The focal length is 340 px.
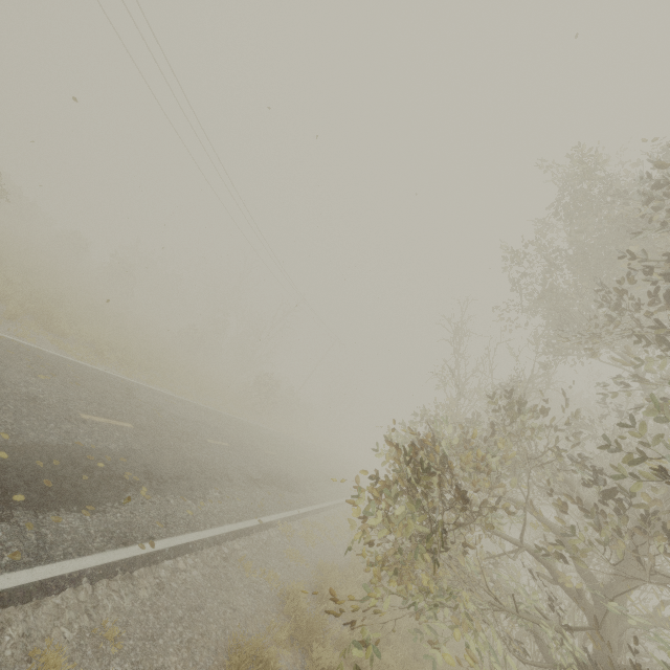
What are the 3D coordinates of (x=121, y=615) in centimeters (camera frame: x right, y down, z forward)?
(-279, 367, 439)

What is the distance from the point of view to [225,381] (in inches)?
1164

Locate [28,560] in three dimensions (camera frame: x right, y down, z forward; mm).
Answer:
(-3654, 2692, 3998)

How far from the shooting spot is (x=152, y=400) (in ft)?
38.9

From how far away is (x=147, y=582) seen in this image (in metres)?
5.10

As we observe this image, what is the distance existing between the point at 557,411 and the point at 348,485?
15.3 metres

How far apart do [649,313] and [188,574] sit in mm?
8525

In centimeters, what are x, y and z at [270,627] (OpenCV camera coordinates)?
(-115, 523, 598)

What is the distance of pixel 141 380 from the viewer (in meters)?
14.0

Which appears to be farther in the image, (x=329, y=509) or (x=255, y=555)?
(x=329, y=509)

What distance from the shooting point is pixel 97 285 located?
28656mm

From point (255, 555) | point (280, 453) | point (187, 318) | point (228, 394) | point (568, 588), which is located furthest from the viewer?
point (187, 318)

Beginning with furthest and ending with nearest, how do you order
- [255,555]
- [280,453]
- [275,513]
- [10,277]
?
[280,453]
[10,277]
[275,513]
[255,555]

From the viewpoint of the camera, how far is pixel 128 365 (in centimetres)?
1448

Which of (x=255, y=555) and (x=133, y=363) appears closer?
(x=255, y=555)

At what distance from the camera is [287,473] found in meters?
15.7

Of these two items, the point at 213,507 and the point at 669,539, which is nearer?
the point at 669,539

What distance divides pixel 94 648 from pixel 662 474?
632 centimetres

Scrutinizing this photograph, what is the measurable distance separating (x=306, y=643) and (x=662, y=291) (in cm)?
1324

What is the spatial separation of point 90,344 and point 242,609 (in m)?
12.0

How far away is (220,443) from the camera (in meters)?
12.7

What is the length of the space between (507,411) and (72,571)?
7.49 metres

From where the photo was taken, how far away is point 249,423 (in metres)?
20.7
